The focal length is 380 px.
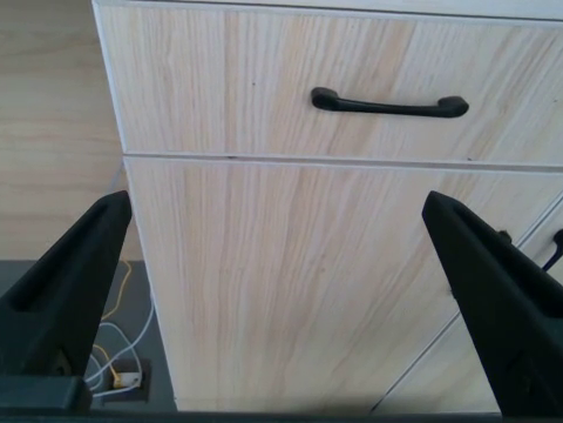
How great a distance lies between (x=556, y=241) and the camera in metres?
0.45

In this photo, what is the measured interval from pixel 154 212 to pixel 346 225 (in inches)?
7.70

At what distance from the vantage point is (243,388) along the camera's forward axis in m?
0.72

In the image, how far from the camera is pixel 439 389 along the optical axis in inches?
29.49

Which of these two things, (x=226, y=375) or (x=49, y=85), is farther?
(x=49, y=85)

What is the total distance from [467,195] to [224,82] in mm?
258

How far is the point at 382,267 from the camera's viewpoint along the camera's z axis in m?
0.47

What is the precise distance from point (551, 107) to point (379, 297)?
279 mm

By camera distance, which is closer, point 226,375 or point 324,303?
point 324,303

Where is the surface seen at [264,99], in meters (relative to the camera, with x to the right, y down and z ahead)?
(-0.013, -0.086, 0.309)

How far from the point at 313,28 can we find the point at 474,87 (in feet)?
0.45

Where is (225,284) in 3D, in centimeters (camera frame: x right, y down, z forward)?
(-6.8, 9.1, 48.3)

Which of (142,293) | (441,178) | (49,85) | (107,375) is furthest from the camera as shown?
(142,293)

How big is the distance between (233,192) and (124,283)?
2.898ft

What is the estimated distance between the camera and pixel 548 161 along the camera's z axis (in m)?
0.38

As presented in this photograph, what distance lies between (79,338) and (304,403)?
0.78 metres

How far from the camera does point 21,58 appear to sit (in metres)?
0.75

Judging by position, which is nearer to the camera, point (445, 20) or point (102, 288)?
point (102, 288)

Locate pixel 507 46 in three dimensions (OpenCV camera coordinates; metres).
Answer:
(0.160, -0.117, 0.299)

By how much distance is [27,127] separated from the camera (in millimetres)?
856

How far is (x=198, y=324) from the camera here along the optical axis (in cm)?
55.1

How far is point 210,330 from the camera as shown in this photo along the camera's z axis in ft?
1.85

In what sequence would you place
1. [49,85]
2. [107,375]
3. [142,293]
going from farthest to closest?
[142,293], [107,375], [49,85]
